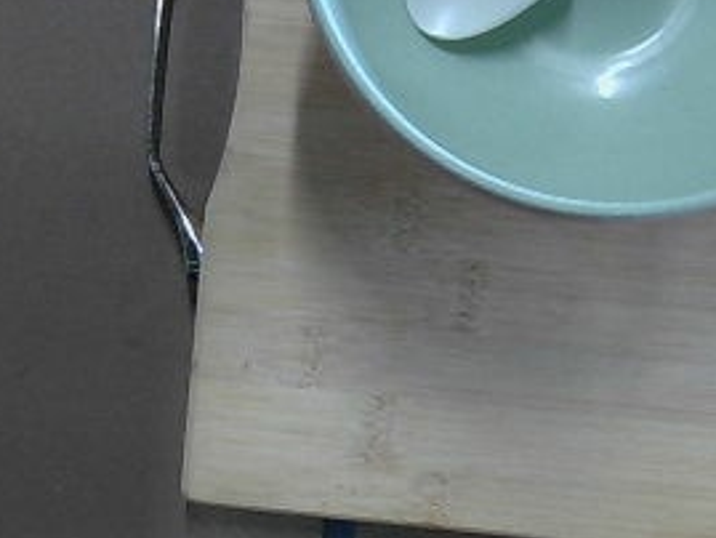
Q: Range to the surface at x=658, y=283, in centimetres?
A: 33.1 centimetres
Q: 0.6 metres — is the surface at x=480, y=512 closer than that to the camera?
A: yes
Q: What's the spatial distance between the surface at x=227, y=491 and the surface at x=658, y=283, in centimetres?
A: 12.9 centimetres
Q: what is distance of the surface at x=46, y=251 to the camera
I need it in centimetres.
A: 33.7 centimetres
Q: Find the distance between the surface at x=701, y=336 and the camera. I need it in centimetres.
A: 33.1 centimetres
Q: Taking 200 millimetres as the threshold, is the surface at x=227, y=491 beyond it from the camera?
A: yes
